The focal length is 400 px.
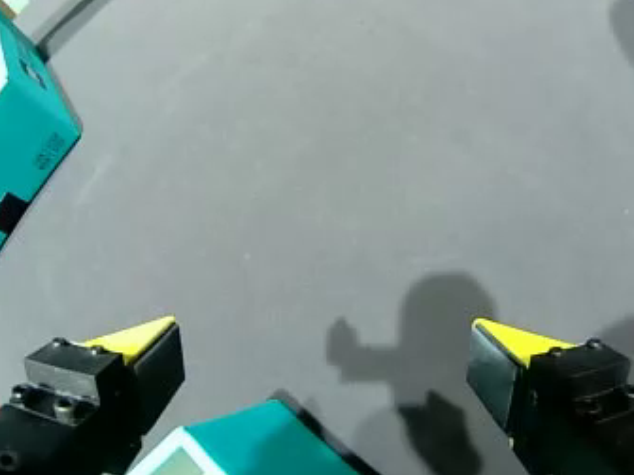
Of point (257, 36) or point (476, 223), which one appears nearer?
point (476, 223)

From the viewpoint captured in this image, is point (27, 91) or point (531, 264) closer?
point (531, 264)

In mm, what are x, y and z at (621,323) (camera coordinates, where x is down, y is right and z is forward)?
(80, 243, 251)

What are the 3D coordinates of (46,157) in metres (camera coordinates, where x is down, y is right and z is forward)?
(-0.089, -0.349, 0.419)

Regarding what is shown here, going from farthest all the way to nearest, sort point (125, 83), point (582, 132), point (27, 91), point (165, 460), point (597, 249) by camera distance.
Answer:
point (125, 83), point (27, 91), point (582, 132), point (597, 249), point (165, 460)

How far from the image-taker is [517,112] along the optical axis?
31.7 centimetres

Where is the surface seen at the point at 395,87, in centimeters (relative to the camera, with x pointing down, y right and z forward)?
(-14.1, 7.4, 35.4)

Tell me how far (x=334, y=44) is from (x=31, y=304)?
0.474 metres

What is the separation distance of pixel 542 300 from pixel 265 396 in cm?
23.4

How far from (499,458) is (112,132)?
1.704 ft

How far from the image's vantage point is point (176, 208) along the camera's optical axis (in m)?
0.377

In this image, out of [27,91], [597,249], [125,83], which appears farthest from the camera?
[125,83]

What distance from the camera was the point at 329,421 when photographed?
293 millimetres

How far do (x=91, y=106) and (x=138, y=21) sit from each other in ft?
0.494

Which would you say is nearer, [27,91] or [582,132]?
[582,132]

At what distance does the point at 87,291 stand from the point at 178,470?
242 millimetres

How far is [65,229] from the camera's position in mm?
411

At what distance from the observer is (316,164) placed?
35.3cm

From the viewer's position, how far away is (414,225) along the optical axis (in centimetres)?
31.7

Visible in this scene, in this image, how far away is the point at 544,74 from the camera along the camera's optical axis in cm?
31.9

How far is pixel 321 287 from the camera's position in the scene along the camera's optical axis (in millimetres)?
323

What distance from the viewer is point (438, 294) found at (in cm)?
29.8

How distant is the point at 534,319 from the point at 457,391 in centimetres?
8.1
